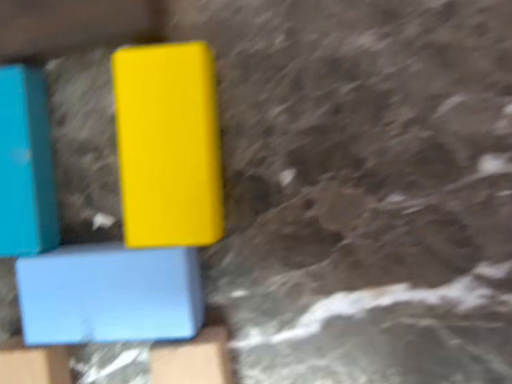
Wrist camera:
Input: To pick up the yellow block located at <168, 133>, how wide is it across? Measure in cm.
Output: That'd be about 3.3 centimeters.
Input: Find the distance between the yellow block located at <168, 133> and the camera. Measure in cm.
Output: That's 14.7 centimeters.
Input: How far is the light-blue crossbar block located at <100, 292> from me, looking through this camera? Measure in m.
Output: 0.155 meters or so.
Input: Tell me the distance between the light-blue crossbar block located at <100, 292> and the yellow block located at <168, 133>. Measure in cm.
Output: Around 5.6 centimeters, point to point.
